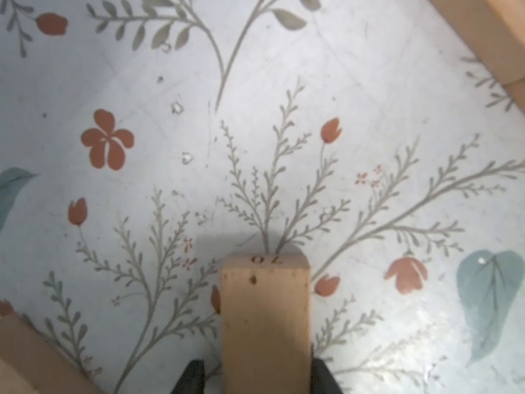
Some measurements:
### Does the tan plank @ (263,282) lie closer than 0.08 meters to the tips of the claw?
yes

